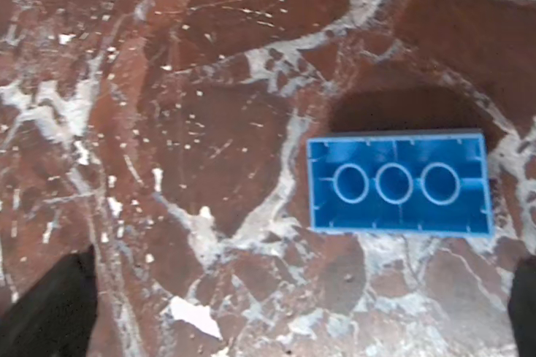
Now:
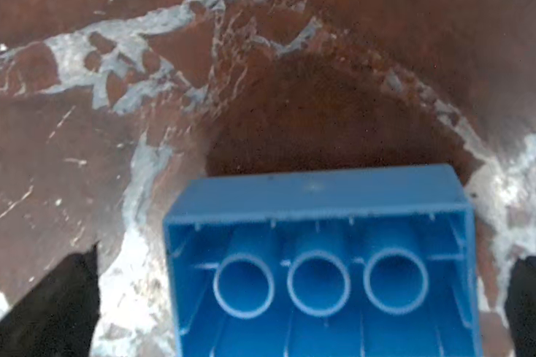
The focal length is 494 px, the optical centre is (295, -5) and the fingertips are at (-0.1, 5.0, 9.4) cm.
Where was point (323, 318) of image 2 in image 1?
[397, 206]
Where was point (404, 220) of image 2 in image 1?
[444, 144]
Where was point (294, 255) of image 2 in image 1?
[380, 165]
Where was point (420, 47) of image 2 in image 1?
[462, 57]
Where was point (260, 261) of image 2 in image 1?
[360, 168]
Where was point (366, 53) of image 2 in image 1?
[429, 61]
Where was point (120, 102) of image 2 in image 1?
[283, 89]
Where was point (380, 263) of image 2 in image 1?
[430, 172]
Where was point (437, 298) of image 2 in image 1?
[466, 196]
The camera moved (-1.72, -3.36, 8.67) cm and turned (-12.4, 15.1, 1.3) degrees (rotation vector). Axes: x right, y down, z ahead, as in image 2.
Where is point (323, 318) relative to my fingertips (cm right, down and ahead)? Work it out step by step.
Match in image 1: (397, 206)
Lens distortion: small
With the camera's turn undone = (397, 206) rotated by (12.4, -15.1, -1.3) degrees = (266, 85)
Shift in y = 85 - 318 = -233 px
Pixels from centre = 85 - (-5) = 90 px
Depth = (focal length · move down - pixels from centre · move ahead) / shift = (494 · (-3.36) - 90 · 8.67) / (-233) = (-1659.84 - 780.3) / (-233) = -2440.14 / (-233) = 10.5 cm
Right of the camera ≈ 0.6 cm
Down from the camera ≈ 6.4 cm
Offset = (right, down, depth) - fingertips = (0.6, 6.4, 10.5) - (-0.1, 5.0, 9.4) = (0.7, 1.4, 1.1) cm
Between the fingers? maybe
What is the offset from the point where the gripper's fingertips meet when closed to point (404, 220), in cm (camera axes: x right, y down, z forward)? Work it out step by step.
Match in image 1: (444, 144)
Lens distortion: small
With the camera's turn undone = (444, 144) rotated by (12.4, -15.1, -1.3) degrees = (308, 27)
Shift in y = 27 - 220 = -193 px
Pixels from centre = 27 - (-5) = 32 px
Depth = (focal length · move down - pixels from centre · move ahead) / shift = (494 · (-3.36) - 32 · 8.67) / (-193) = (-1659.84 - 277.44) / (-193) = -1937.28 / (-193) = 10.0 cm
Right of the camera ≈ 2.2 cm
Down from the camera ≈ 4.3 cm
Offset = (right, down, depth) - fingertips = (2.2, 4.3, 10.0) - (-0.1, 5.0, 9.4) = (2.3, -0.7, 0.6) cm
Between the fingers? maybe
